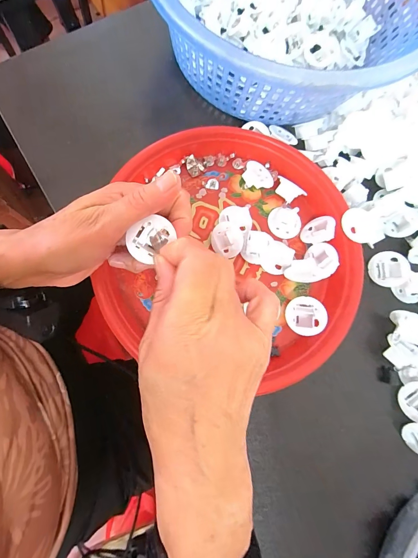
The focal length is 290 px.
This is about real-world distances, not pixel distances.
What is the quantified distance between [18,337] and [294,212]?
0.329 m

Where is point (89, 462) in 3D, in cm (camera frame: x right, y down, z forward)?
(-17.4, 25.1, 43.1)

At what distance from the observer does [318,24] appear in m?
0.301

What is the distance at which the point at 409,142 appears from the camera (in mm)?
299

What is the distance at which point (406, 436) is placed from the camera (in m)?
0.303

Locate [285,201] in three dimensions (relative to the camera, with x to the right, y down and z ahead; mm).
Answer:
(74, -84, 305)

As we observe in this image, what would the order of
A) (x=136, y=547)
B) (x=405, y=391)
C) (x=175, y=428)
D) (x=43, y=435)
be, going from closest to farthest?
(x=175, y=428)
(x=43, y=435)
(x=405, y=391)
(x=136, y=547)

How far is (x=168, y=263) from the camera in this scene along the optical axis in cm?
18.1

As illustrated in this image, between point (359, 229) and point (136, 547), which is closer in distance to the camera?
point (359, 229)

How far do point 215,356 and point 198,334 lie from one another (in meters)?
0.014

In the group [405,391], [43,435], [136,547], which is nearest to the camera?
[43,435]

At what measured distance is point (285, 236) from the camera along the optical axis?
30.5 cm

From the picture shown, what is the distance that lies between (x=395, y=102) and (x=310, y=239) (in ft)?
0.592

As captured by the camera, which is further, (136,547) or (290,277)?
(136,547)

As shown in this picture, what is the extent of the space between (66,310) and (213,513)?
0.448m

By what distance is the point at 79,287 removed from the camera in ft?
1.723

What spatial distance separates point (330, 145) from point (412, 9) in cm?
14.6

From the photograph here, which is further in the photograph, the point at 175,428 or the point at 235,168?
the point at 235,168

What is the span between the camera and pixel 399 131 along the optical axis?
298mm

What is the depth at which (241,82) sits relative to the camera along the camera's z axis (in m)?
0.242

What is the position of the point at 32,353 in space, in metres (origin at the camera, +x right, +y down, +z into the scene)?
(-0.202, 0.079, 0.320)

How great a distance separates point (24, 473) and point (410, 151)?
455 mm

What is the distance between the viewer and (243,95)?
25.8 cm
